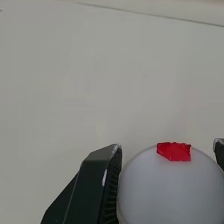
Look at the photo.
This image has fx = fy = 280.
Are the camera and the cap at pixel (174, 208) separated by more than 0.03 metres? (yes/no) Yes
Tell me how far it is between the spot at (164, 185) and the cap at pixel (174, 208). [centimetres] 0.7 centimetres
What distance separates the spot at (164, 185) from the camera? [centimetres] 7.8 centimetres
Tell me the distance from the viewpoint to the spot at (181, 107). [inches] 5.4 inches
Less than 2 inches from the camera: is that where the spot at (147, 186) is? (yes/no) No
